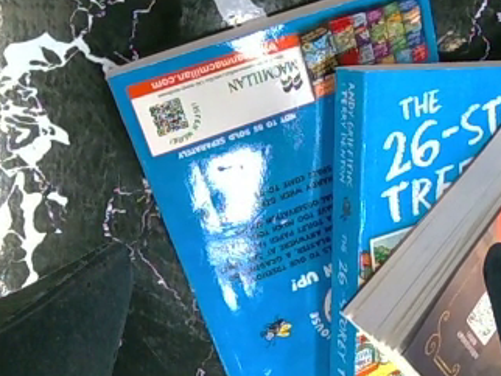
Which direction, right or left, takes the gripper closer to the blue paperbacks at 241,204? left
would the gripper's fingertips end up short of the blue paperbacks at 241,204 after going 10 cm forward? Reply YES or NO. NO
